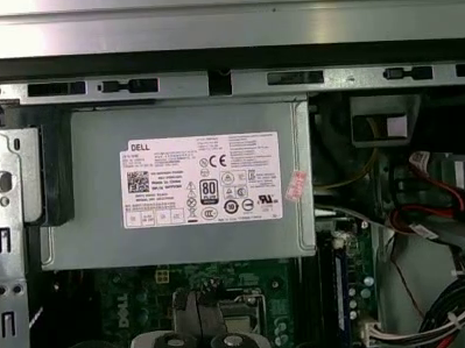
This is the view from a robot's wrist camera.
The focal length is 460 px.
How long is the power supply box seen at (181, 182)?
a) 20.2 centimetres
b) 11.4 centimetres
b
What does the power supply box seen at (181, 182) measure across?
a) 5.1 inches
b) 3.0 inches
b
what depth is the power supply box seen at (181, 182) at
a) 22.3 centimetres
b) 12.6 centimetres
a
